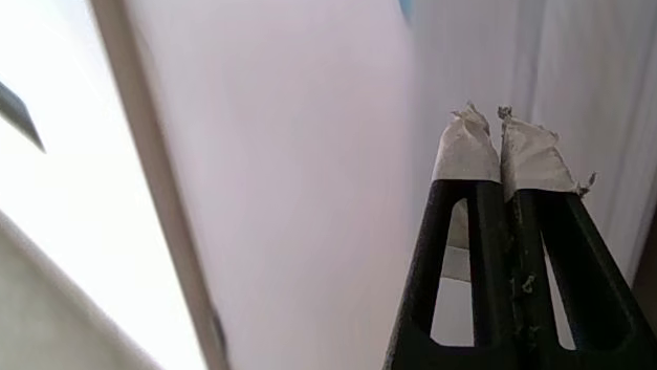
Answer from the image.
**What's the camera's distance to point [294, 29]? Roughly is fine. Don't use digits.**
Fifty-six centimetres.

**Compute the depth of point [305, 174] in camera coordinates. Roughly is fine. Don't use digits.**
Sixty-seven centimetres.

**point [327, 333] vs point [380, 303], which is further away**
Point [327, 333].

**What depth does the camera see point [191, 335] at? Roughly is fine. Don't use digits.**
One hundred twenty-three centimetres.

